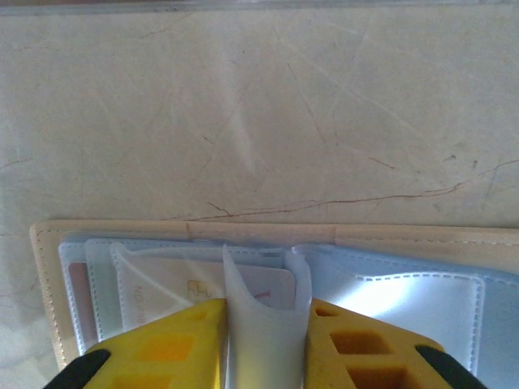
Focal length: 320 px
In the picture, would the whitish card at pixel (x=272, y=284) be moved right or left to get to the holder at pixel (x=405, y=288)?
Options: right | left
right
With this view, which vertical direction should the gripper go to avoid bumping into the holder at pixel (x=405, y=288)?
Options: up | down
down
